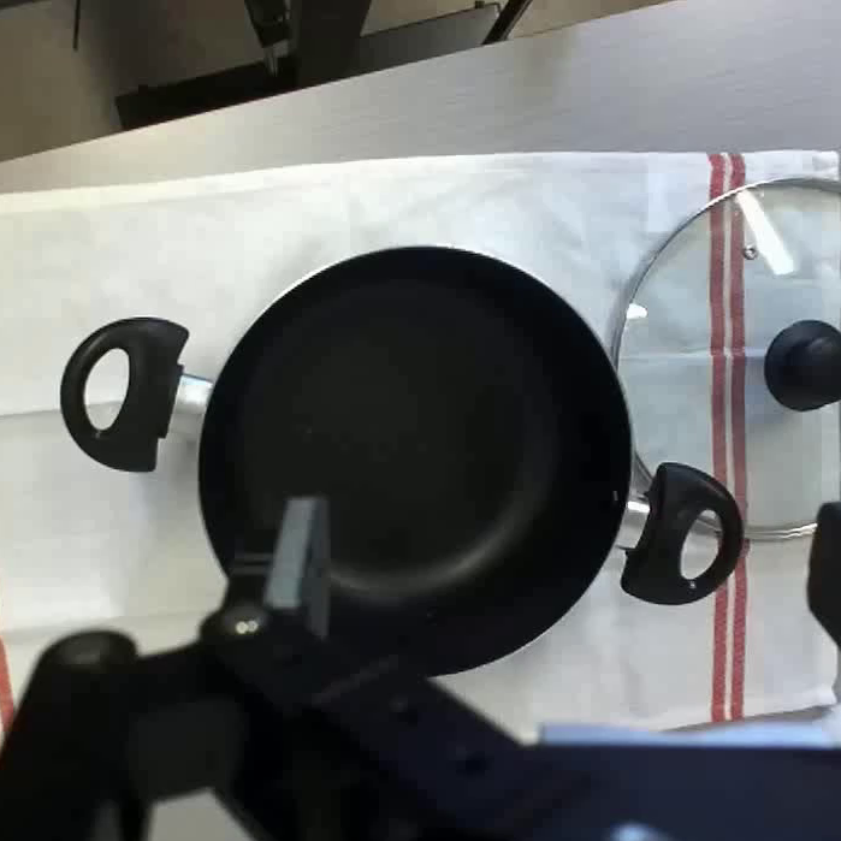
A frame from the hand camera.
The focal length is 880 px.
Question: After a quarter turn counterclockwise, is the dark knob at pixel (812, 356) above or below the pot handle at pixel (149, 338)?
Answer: above

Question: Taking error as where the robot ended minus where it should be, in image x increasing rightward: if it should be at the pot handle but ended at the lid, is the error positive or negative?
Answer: positive

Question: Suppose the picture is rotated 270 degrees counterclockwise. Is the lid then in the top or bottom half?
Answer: bottom

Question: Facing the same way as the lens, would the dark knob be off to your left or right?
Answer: right

